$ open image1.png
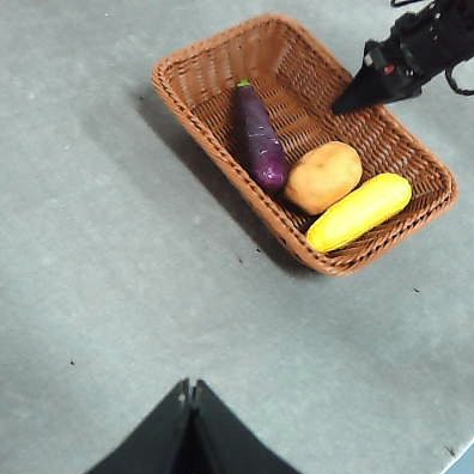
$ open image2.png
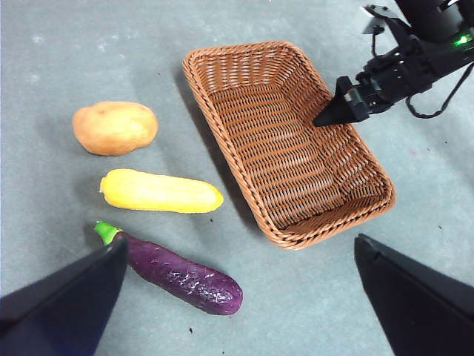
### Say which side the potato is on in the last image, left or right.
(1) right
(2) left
(2)

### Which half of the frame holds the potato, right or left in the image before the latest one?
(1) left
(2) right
(2)

